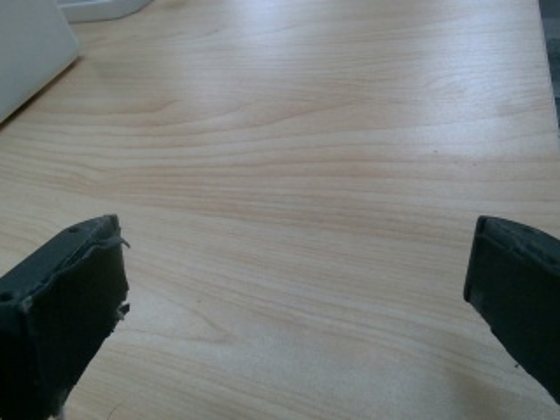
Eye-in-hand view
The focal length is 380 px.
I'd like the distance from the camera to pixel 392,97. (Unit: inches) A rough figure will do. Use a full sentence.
Along the camera's viewing axis, pixel 392,97 is 8 in out.

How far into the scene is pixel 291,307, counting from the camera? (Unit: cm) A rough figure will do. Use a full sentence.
In this image, the depth of pixel 291,307 is roughly 13 cm.

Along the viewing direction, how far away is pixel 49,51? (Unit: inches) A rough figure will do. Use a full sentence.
The range from the camera to pixel 49,51 is 11 in.

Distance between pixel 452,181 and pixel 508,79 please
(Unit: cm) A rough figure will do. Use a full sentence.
The Euclidean distance from pixel 452,181 to pixel 508,79 measures 8 cm.

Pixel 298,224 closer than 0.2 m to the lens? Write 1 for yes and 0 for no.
1

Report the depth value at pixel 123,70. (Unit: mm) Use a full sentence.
Measured from the camera, pixel 123,70 is 281 mm away.

